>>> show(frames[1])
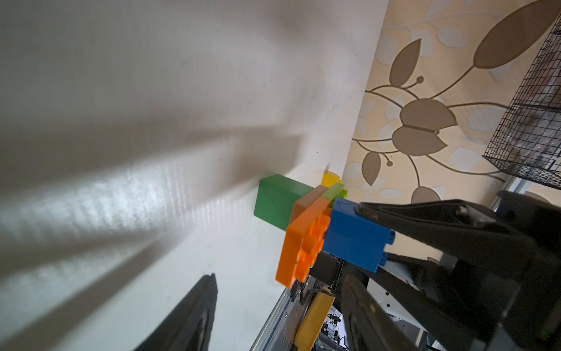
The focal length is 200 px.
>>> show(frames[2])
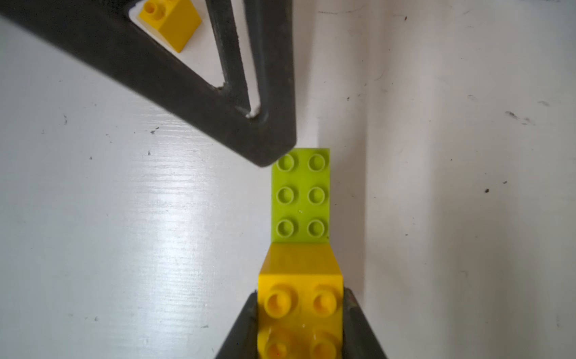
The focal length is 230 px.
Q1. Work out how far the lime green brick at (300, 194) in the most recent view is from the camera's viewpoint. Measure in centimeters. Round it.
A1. Approximately 12cm.

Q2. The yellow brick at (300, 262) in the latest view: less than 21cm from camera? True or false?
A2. True.

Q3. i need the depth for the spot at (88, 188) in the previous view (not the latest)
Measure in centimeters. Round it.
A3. Approximately 6cm.

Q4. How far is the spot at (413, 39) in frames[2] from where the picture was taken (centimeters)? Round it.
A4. Approximately 18cm.

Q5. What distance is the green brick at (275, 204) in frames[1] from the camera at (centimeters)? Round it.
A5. Approximately 16cm.

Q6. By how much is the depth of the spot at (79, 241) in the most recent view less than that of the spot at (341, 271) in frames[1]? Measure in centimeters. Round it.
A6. 28cm.

